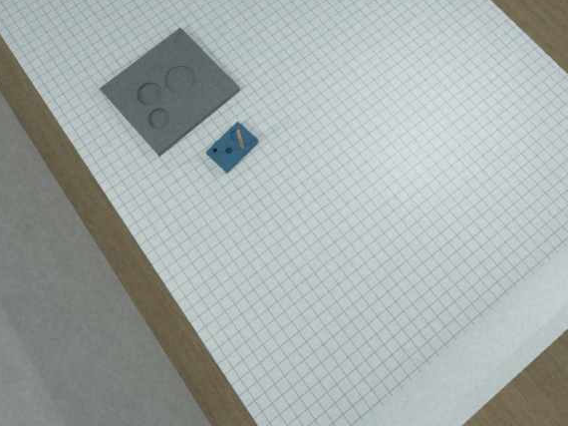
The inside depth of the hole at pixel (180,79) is 0.4 cm.
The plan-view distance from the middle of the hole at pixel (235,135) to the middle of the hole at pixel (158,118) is 13.8 cm.
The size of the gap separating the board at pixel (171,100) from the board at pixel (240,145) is 4.6 cm.
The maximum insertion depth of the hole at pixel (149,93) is 0.7 cm.
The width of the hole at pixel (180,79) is 5.5 cm.
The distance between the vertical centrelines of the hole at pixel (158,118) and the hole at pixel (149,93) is 5.0 cm.
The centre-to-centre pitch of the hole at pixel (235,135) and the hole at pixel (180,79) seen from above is 14.7 cm.
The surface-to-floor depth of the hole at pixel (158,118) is 0.7 cm.
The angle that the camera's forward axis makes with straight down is 11 deg.
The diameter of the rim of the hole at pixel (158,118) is 3.7 cm.
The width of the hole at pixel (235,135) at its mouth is 2.0 cm.
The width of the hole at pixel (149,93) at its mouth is 4.4 cm.
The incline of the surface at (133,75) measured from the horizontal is 0 deg.
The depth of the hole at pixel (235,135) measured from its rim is 0.6 cm.
